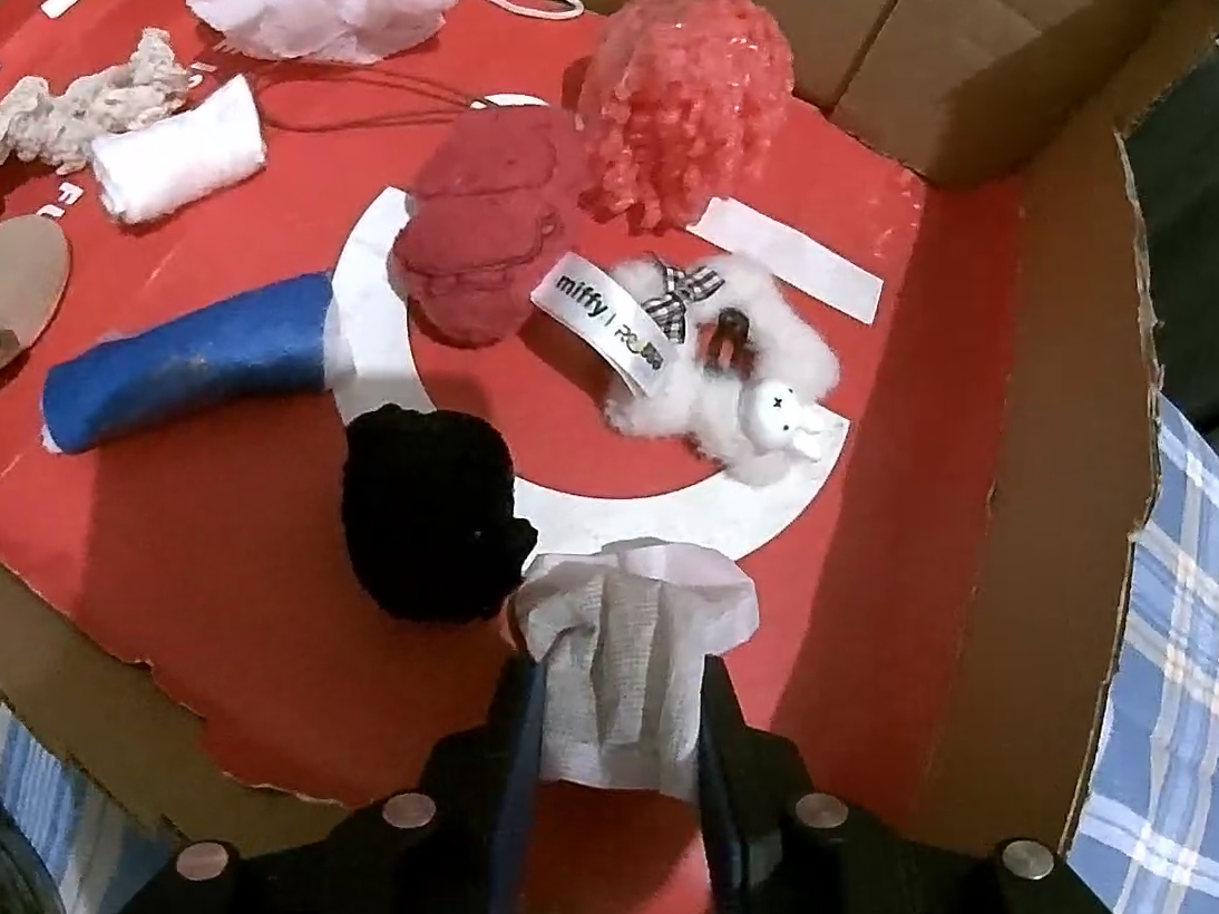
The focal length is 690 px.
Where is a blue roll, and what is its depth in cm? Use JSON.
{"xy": [257, 343], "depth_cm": 12.7}
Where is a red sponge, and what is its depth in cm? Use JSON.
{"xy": [499, 192], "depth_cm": 13.6}
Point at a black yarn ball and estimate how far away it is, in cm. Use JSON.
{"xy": [437, 540], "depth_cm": 11.4}
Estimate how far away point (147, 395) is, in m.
0.122
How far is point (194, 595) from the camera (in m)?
0.125
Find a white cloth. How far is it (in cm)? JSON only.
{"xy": [623, 625], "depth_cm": 12.0}
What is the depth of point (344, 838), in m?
0.069
